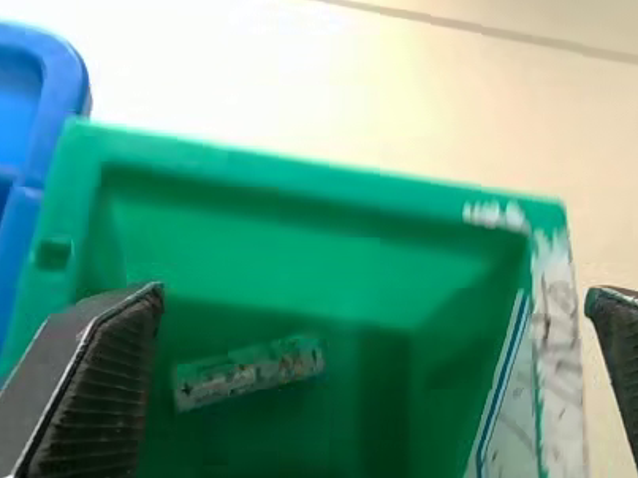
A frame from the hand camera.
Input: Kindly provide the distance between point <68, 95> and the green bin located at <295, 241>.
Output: approx. 0.069 m
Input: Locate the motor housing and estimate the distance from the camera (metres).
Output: not visible
